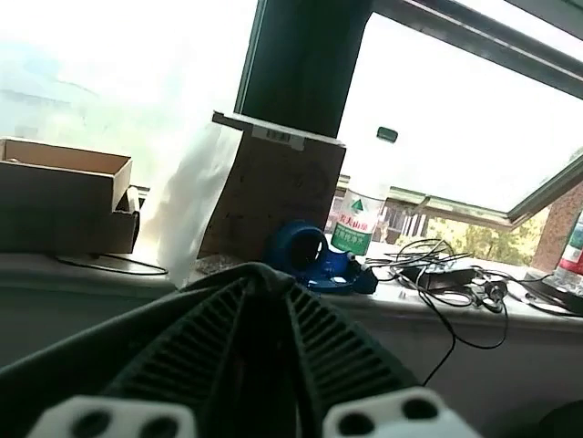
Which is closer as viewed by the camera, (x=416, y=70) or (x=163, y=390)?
(x=163, y=390)

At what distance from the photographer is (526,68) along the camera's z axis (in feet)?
2.60

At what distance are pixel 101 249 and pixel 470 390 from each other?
60.6cm

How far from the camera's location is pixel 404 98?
2.774 feet

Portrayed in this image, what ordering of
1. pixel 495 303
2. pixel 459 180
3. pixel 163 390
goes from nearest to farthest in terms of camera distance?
pixel 163 390
pixel 495 303
pixel 459 180

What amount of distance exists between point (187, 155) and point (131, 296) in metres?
0.19

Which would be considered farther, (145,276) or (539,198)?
(539,198)

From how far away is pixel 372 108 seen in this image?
32.91 inches

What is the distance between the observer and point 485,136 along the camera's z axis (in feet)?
3.04

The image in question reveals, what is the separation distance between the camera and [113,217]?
0.52 m

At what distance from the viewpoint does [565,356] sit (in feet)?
2.37

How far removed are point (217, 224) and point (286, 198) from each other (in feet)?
0.36

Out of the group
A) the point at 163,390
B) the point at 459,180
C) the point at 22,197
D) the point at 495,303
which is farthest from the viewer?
the point at 459,180

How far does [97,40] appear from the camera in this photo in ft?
2.29

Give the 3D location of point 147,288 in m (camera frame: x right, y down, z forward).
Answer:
(-0.164, 0.089, 0.487)

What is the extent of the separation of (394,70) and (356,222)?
1.106 ft

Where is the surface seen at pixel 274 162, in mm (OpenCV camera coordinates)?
(-18, -73, 606)

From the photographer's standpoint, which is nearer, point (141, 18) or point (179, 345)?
point (179, 345)

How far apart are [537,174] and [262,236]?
76.6cm

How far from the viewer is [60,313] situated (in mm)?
480

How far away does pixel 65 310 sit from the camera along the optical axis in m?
0.48

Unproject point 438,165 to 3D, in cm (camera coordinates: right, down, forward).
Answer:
(33.9, -10.6, 92.7)

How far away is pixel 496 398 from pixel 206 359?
0.77m
